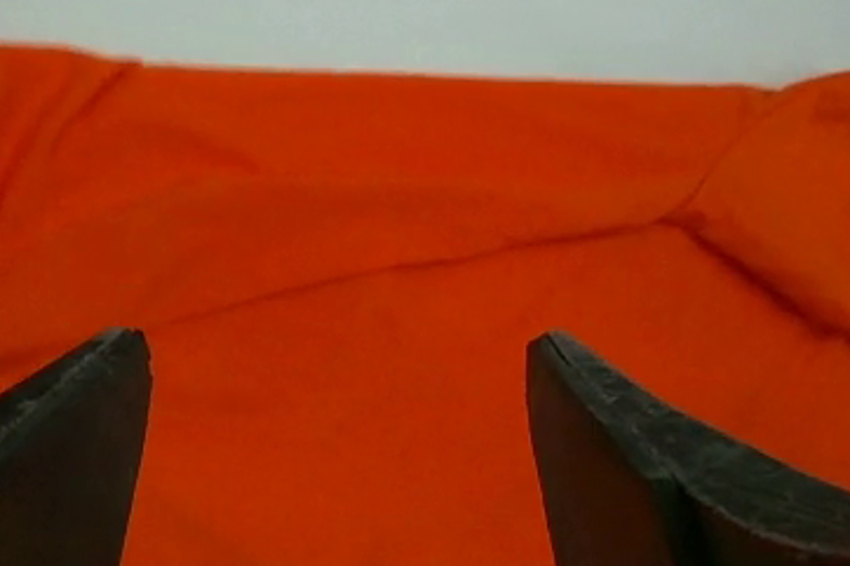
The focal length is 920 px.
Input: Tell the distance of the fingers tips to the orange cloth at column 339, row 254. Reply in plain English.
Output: The Euclidean distance from the gripper fingertips to the orange cloth is 25.2 centimetres.
